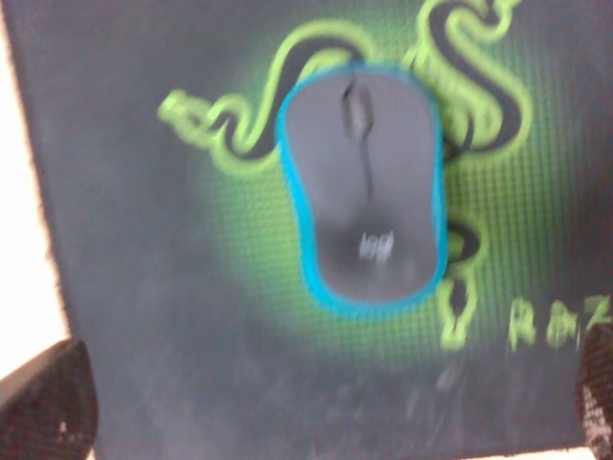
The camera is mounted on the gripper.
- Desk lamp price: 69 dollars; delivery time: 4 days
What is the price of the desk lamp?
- The desk lamp costs 69 dollars.
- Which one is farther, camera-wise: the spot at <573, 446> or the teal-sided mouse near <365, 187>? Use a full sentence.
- Between the spot at <573, 446> and the teal-sided mouse near <365, 187>, the more distant from the lens is the spot at <573, 446>.
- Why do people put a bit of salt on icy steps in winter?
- Salt lowers the freezing point of water, which helps the ice melt and makes the steps less slippery.
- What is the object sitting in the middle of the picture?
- A computer mouse
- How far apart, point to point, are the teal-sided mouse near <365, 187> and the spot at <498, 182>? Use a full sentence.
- The vector from the teal-sided mouse near <365, 187> to the spot at <498, 182> has a length of 2.5 inches.
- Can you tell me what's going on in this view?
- A dark grey computer mouse with a bright blue edge rests on a black mat decorated with green snake-like shapes. Dark gripper tips show at the lower left and right, and a pale surface is visible beyond the mat. The picture is rather blurry.
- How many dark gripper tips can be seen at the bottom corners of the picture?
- Two
